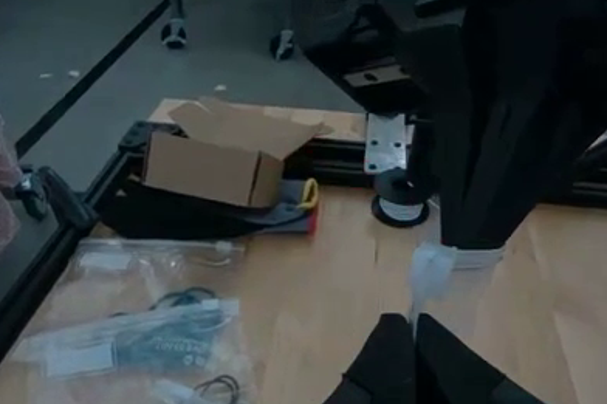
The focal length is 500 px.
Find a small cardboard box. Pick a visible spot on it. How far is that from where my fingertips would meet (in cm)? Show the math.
Where the fingertips would meet: at (412, 334), depth ≈ 11.0 cm
Small cardboard box: at (219, 166), depth ≈ 45.0 cm
Ahead = object depth − fingertip depth = 45.0 − 11.0 = 34.0 cm
Right of the fingertips ≈ -14.2 cm
Down from the fingertips ≈ -9.2 cm
Distance = √(ahead² + right² + down²) = √(34.0² + (-14.2)² + (-9.2)²) = 38.0 cm
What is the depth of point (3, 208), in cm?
117.5
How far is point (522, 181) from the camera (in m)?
0.151
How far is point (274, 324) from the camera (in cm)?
44.8
